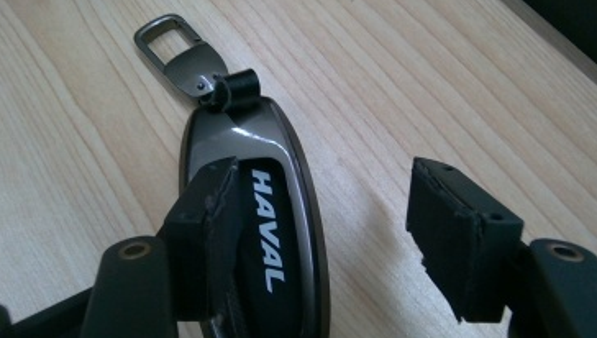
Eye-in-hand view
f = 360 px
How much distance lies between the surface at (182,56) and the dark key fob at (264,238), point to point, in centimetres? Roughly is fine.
roughly 7 cm
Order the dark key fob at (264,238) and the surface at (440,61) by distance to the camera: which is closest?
the dark key fob at (264,238)
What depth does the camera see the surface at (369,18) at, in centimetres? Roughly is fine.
roughly 15 cm
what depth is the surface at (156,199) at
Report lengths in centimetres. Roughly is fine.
roughly 12 cm
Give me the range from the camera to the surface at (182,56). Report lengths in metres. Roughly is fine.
roughly 0.13 m
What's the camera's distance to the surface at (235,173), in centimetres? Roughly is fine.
roughly 9 cm
